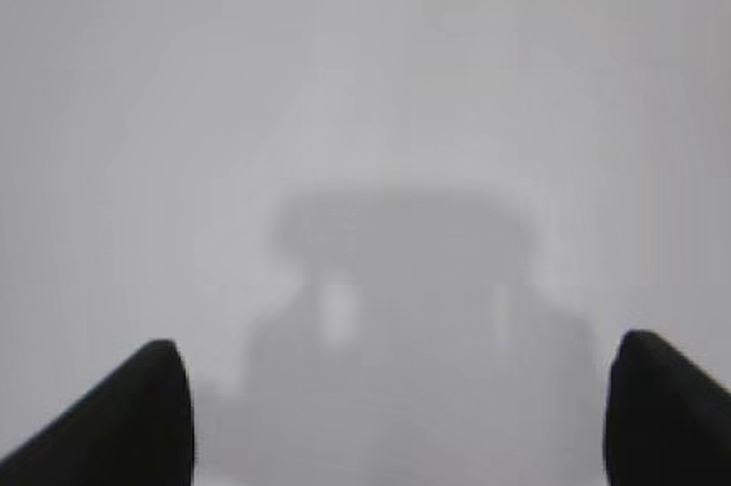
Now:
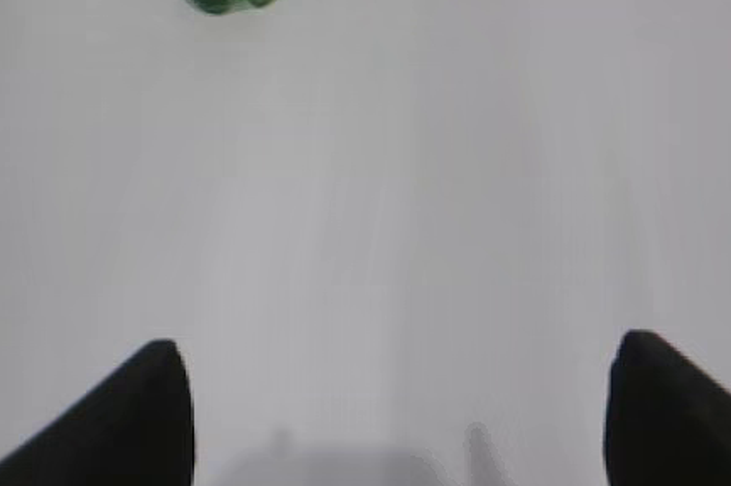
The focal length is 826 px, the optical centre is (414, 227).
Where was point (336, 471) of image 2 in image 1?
[415, 465]
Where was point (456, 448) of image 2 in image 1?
[552, 462]
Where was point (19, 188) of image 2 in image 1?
[97, 61]
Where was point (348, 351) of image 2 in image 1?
[445, 325]
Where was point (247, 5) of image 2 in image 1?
out of view
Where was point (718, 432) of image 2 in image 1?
on the gripper
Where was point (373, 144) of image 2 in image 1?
[507, 61]
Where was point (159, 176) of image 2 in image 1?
[254, 69]
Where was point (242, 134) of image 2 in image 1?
[353, 25]
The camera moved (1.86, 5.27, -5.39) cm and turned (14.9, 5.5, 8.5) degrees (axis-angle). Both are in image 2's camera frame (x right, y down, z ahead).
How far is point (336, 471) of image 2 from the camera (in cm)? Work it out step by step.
Match in image 1: (415, 465)
Lens distortion: small
Corrected for the turn = (415, 465) rotated by (-14.9, -5.5, -8.5) degrees = (388, 726)
Disparity in y = 726 - 471 = 255 px
Pixels from centre = 726 - 227 = 499 px
Depth = (focal length × move down - pixels from centre × move ahead) / disparity = (826 × 5.27 - 499 × (-5.39)) / 255 = (4353.02 - (-2689.61)) / 255 = 7042.63 / 255 = 27.6 cm
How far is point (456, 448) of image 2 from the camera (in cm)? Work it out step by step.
Match in image 1: (552, 462)
Lens distortion: small
Corrected for the turn = (552, 462) rotated by (-14.9, -5.5, -8.5) degrees = (536, 692)
Disparity in y = 692 - 448 = 244 px
Pixels from centre = 692 - 227 = 465 px
Depth = (focal length × move down - pixels from centre × move ahead) / disparity = (826 × 5.27 - 465 × (-5.39)) / 244 = (4353.02 - (-2506.35)) / 244 = 6859.37 / 244 = 28.1 cm
